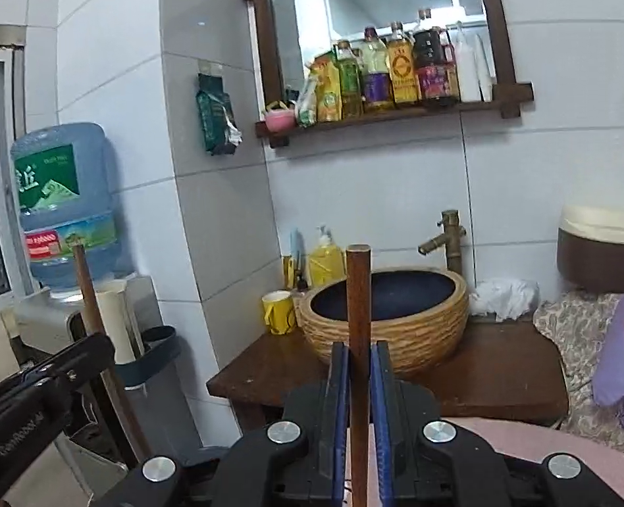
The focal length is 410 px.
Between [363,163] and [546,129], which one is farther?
[363,163]

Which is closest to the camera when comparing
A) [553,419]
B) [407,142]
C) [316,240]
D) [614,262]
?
[553,419]

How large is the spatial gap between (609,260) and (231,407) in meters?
0.984

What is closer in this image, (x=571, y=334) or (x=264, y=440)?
(x=264, y=440)

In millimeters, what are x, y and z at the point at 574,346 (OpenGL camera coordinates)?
(570, -208, -737)

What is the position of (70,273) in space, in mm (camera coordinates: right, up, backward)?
(-577, -48, -841)

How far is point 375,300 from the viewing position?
3.424 feet

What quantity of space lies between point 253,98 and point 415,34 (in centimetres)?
52.9

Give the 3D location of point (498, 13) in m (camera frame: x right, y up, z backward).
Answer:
(0.455, 0.615, -0.816)

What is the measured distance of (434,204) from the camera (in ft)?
3.459

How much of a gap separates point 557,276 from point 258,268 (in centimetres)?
84.8

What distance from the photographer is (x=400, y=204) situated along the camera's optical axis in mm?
1093

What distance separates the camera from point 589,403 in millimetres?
568

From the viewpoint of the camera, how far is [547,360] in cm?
72.2

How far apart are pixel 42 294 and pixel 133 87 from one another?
1.966 feet

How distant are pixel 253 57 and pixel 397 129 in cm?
51.6

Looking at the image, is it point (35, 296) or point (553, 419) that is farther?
point (35, 296)

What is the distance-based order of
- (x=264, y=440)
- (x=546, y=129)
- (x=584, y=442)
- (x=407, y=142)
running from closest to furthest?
(x=264, y=440) → (x=584, y=442) → (x=546, y=129) → (x=407, y=142)

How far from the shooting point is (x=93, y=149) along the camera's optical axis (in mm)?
858

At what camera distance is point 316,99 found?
40.40 inches

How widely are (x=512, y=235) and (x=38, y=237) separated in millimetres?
1192

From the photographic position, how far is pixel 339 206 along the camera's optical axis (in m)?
1.169

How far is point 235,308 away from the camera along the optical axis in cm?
106.1
